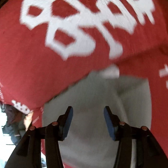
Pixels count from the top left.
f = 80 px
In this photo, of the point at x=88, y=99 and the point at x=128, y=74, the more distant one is the point at x=88, y=99.
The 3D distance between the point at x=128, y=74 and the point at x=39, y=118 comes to 64.1 centimeters.
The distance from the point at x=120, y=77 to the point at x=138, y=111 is 8.2 centimeters.
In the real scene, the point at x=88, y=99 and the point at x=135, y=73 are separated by 12.4 centimeters, point to point.
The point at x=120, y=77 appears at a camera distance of 16.0 centimeters.
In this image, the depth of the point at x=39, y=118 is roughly 51.4 centimeters.
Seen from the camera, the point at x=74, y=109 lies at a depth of 22.3 centimeters.
